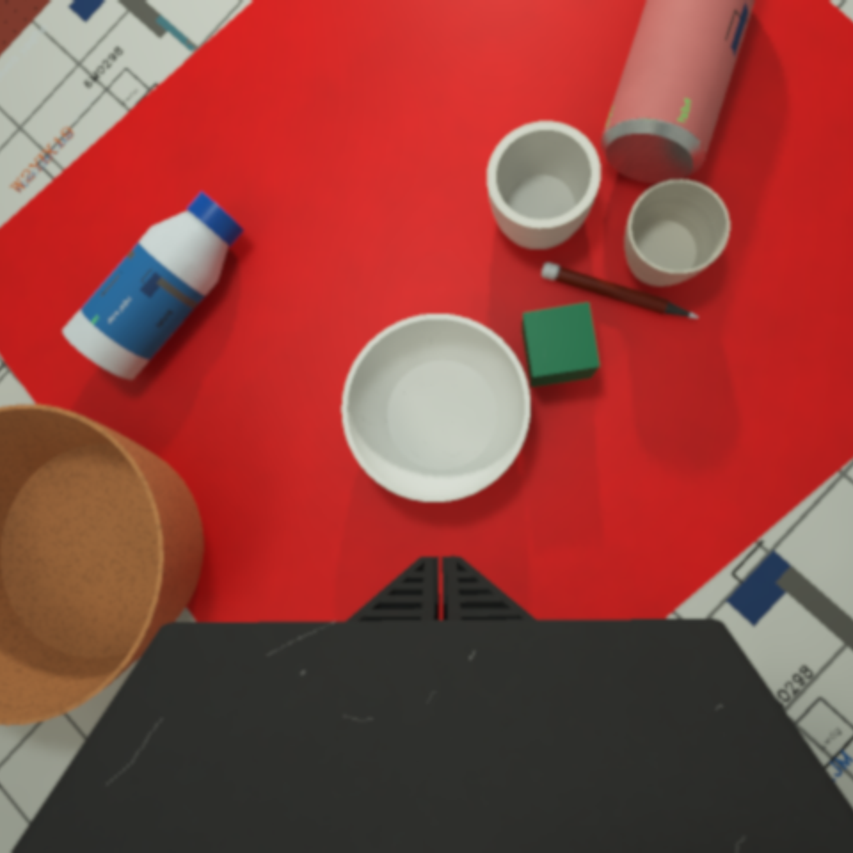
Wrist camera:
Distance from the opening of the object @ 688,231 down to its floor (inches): 1.3 inches
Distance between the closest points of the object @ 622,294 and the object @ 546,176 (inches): 0.3 inches
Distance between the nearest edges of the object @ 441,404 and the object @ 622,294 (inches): 2.0 inches
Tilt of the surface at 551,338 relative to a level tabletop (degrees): 0°
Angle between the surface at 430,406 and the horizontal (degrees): 0°
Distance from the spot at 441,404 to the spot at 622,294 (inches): 4.5 inches
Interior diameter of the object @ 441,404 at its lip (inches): 3.6 inches
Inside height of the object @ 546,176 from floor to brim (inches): 1.5 inches
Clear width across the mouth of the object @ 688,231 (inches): 1.8 inches
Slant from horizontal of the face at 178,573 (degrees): 78°
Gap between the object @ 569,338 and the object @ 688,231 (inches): 1.3 inches
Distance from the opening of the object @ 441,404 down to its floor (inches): 1.4 inches
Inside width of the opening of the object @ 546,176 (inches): 1.9 inches
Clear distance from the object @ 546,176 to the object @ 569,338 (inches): 1.5 inches
